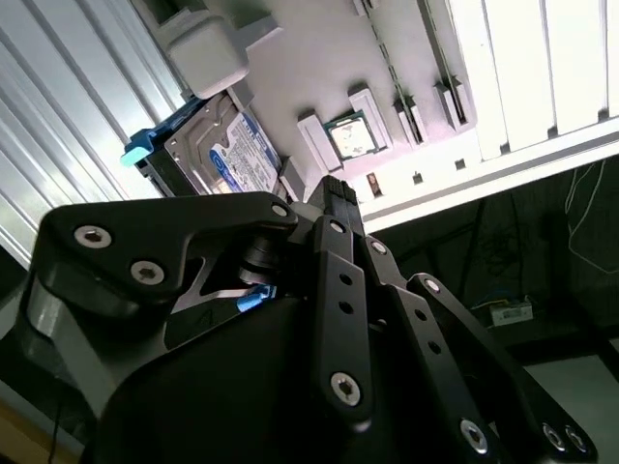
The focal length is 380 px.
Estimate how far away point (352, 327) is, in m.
0.080
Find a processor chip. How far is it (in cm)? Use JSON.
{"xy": [351, 135], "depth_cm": 32.5}
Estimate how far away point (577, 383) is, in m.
1.579
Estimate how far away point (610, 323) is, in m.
1.559
